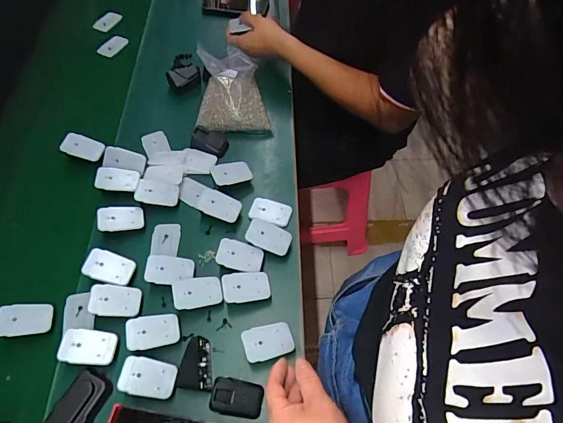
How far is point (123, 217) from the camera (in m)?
0.653
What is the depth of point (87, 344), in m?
0.545
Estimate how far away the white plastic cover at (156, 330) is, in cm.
55.9
